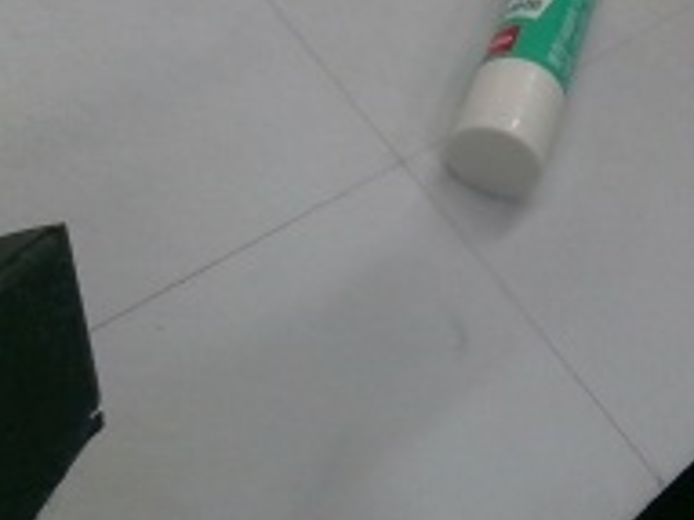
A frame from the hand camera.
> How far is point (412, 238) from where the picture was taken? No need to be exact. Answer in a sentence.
Relative to the camera, point (412, 238) sits at a depth of 204 mm.
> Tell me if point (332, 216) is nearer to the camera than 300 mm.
yes
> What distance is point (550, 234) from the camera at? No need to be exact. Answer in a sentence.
Relative to the camera, point (550, 234) sits at a depth of 213 mm.
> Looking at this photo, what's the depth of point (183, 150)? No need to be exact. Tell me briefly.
The image puts point (183, 150) at a depth of 203 mm.
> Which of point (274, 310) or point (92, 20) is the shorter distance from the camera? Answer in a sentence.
The nearer to the camera, of point (274, 310) and point (92, 20), is point (274, 310).
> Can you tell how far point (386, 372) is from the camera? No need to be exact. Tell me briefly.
Point (386, 372) lies at roughly 185 mm from the camera.
